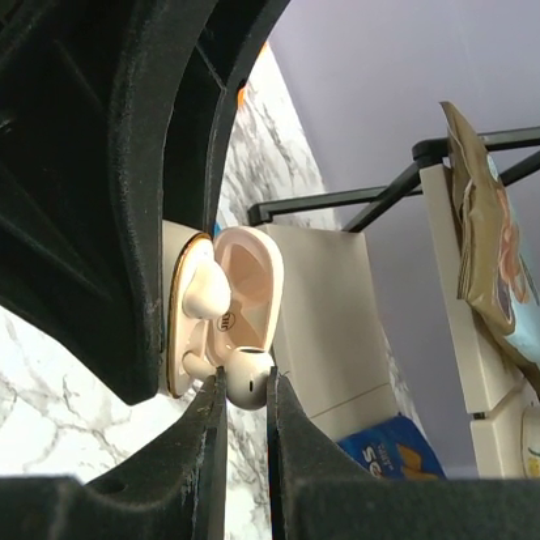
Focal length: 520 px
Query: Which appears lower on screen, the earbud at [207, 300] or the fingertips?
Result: The fingertips.
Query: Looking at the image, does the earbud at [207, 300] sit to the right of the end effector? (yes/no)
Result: No.
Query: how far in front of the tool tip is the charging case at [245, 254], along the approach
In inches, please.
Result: 1
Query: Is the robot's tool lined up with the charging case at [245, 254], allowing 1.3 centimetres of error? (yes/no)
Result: No.
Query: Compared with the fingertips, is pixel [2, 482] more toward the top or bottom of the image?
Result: Bottom.
